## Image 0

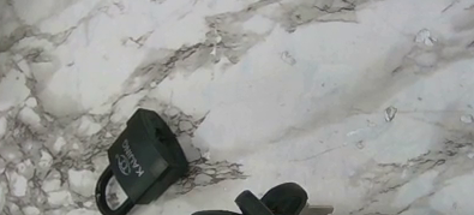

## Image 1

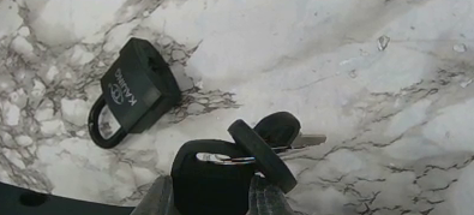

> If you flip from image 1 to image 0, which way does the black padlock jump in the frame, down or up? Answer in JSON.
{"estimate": "down"}
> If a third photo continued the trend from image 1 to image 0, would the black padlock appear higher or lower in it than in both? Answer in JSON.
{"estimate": "lower"}
